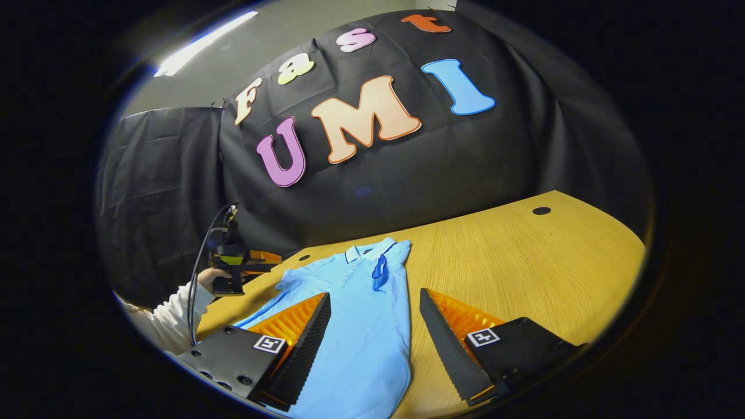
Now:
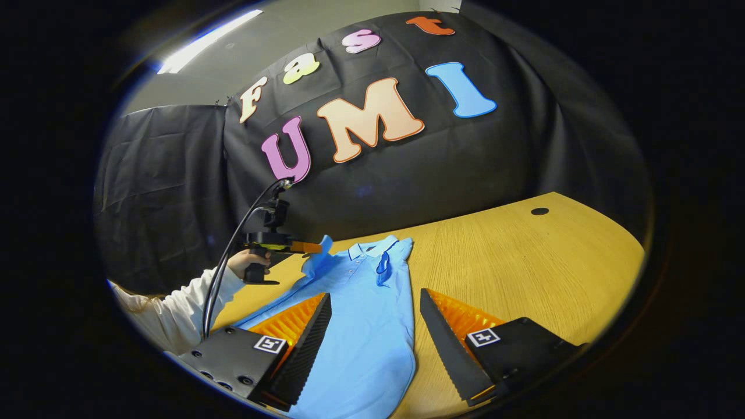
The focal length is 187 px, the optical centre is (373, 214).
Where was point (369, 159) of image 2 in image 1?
[365, 159]
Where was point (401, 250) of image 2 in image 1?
[398, 253]
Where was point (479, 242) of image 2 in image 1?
[480, 245]
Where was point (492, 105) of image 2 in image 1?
[491, 102]
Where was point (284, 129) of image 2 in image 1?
[278, 130]
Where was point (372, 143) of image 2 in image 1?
[368, 143]
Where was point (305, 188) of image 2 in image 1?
[300, 190]
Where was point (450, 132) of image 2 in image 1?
[448, 130]
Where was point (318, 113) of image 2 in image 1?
[312, 113]
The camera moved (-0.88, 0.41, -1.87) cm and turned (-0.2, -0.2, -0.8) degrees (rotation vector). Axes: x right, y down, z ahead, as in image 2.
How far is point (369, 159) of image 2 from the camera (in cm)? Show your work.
Match in image 1: (365, 159)
Lens distortion: too large to triangulate
Depth by eye: about 63.6 cm
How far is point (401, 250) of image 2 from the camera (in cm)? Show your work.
Match in image 1: (398, 253)
Lens distortion: small
With the camera's turn undone = (398, 253) rotated by (0.2, 0.2, 0.8) degrees = (398, 253)
Disparity in x = 398 - 401 = -3 px, too small to triangulate
Depth by eye: about 46.3 cm
